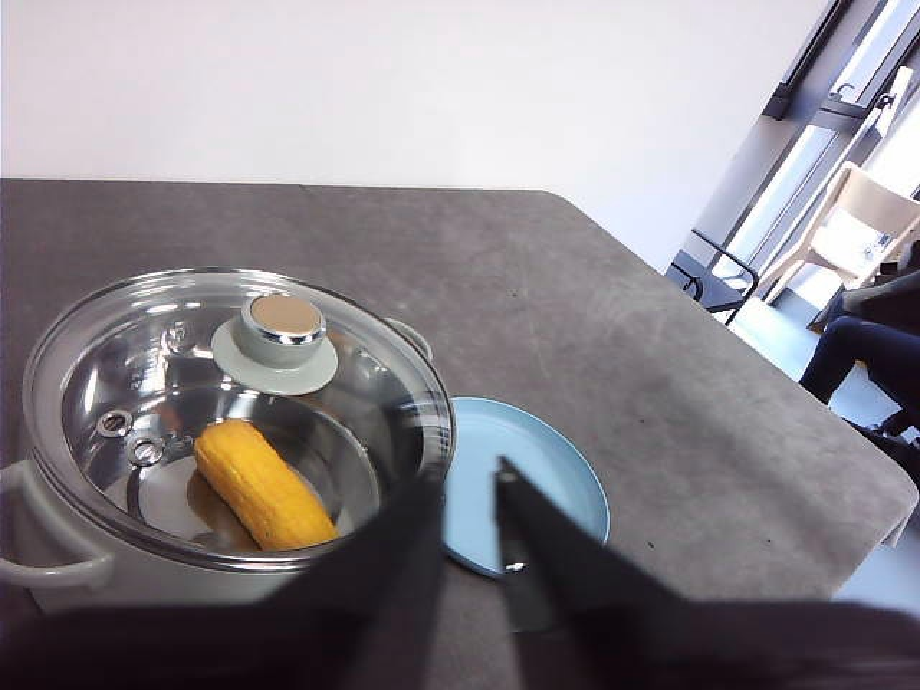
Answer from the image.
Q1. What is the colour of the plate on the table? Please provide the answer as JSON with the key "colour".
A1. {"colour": "light blue"}

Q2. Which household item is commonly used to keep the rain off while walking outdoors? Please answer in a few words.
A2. An umbrella

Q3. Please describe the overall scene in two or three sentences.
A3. A pot with a glass lid stands on a grey table, and a yellow item resembling a cob of corn is visible through the lid. A round plate lies beside the pot, partly hidden by it. In the background there are a white wall, chairs, part of a seated person and bright windows.

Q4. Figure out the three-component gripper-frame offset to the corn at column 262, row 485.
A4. 127mm left; 147mm down; 228mm forward

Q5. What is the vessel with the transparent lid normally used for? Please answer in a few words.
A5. Cooking food

